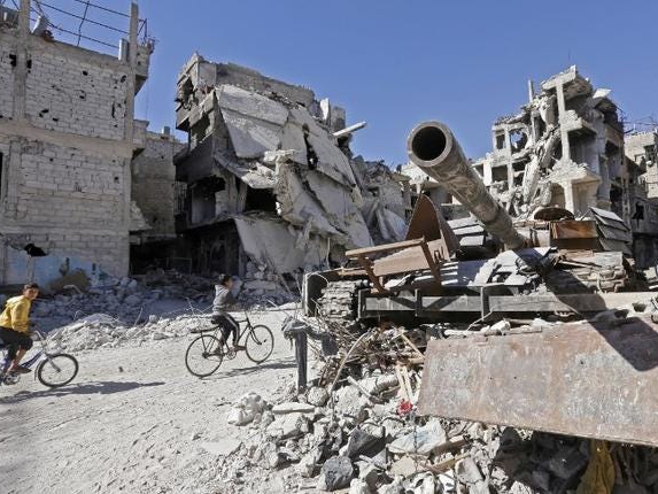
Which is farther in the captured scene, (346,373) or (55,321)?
(55,321)

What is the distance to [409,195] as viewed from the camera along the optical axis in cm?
3587

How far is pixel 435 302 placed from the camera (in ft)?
17.9

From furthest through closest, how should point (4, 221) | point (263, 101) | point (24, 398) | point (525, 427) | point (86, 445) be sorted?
point (263, 101) → point (4, 221) → point (24, 398) → point (86, 445) → point (525, 427)

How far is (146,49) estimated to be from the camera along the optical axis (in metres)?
19.6

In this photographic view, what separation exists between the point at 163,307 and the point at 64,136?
7.83 metres

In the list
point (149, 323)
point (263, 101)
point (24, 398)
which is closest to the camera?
point (24, 398)

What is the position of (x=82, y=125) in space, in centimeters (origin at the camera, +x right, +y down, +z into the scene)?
(-969, -477, 1739)

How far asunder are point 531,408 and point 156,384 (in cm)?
662

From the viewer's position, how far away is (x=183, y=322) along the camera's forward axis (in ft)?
42.8

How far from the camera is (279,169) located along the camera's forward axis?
64.7ft

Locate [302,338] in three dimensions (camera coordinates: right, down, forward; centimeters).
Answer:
(-35, 123, 583)

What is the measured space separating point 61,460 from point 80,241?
46.3 ft

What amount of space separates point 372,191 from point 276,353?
68.1 feet

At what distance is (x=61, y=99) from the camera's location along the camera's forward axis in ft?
56.2

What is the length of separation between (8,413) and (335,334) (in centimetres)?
471

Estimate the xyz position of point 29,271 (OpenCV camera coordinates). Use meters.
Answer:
(-10.51, 0.87, 15.61)

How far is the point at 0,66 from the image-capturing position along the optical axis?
16.2 meters

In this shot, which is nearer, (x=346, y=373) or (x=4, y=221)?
(x=346, y=373)

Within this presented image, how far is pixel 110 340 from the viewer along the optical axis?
36.9 feet

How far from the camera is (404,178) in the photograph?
115 feet

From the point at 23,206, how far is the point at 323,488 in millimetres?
16917
